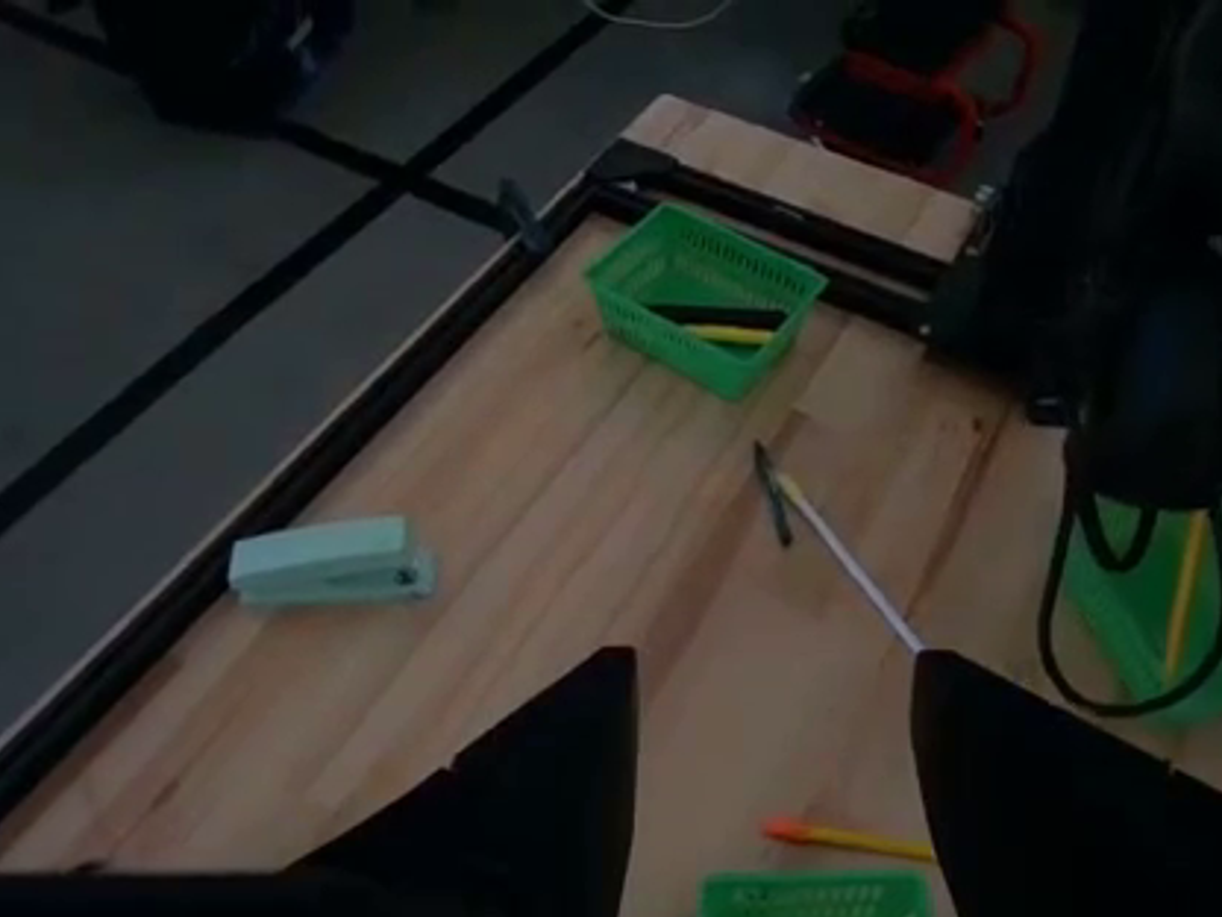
[request] How wide is the slotted green plastic bin at column 680, row 263 from the gripper's point of view in mm? Roughly is fine.
[reply] 158 mm
[request] Find the distance between the slotted green plastic bin at column 680, row 263 and the camera. Answer in mm. Roughly is fine.
[reply] 770 mm
